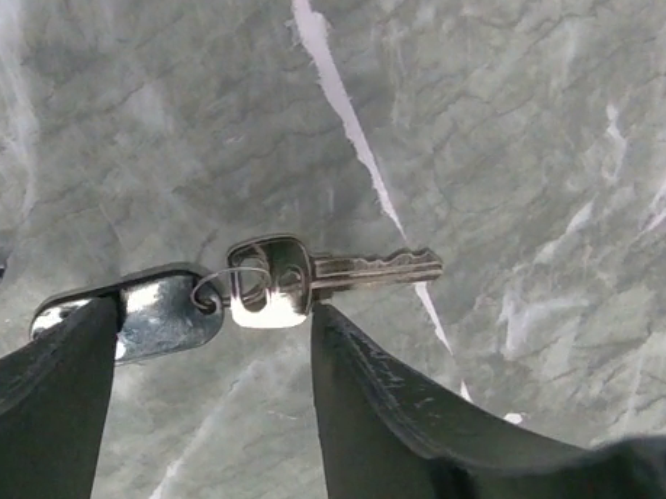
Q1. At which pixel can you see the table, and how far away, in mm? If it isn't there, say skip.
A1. (x=568, y=105), 148 millimetres

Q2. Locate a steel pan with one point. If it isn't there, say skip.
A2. skip

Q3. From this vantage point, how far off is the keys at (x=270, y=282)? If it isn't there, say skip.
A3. 151 millimetres

